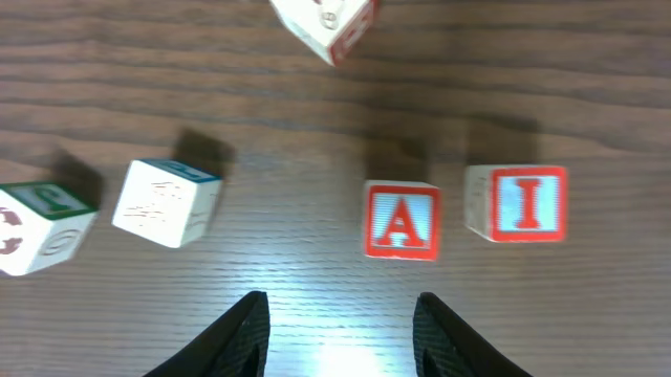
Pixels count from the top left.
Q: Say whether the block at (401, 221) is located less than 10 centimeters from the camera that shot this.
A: nope
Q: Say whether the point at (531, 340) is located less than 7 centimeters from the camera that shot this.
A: nope
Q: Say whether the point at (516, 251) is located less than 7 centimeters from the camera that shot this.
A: nope
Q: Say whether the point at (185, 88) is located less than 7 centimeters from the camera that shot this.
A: nope
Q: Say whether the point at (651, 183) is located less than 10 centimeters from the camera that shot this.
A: nope
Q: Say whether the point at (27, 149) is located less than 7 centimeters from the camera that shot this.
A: nope
